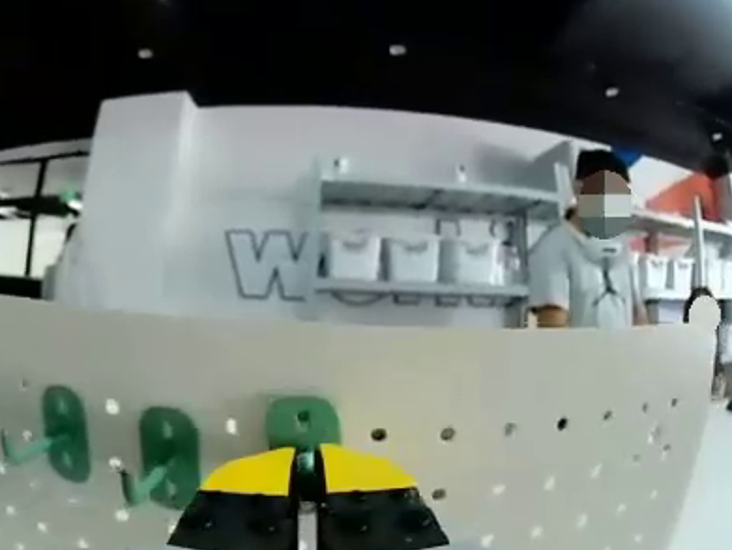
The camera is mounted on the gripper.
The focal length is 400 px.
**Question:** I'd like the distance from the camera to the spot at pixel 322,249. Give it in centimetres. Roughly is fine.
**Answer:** ~202cm

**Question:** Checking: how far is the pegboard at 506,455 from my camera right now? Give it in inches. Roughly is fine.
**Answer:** ~6in

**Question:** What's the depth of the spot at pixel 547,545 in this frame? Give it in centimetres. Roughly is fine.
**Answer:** ~14cm

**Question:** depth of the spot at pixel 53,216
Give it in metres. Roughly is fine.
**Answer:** ~2.85m

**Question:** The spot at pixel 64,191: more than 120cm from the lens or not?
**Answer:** yes

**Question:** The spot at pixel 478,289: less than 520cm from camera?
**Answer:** yes

